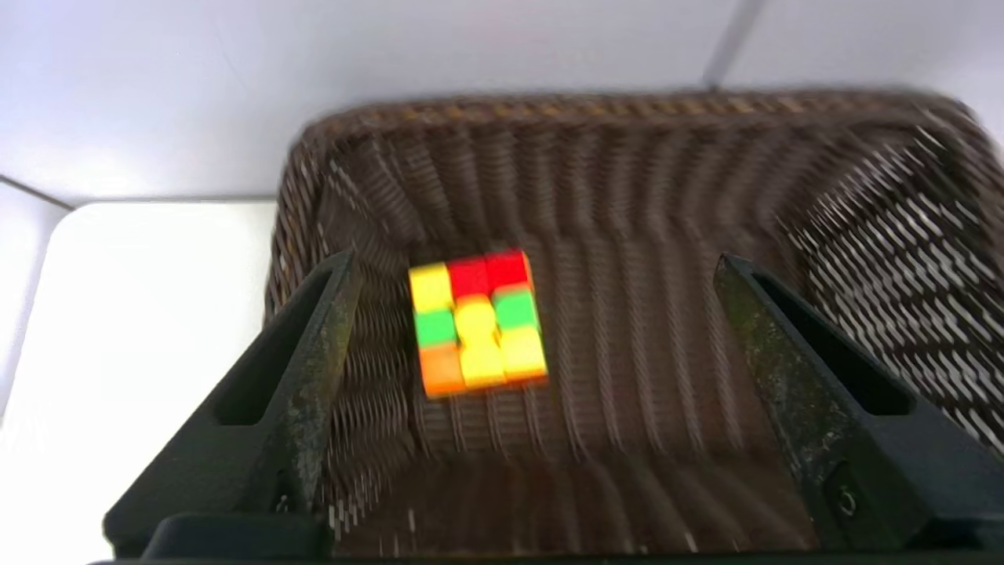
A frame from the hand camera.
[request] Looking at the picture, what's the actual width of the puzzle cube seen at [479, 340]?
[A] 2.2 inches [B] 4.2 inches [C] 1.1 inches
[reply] A
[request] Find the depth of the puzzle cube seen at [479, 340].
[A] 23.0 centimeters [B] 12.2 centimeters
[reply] A
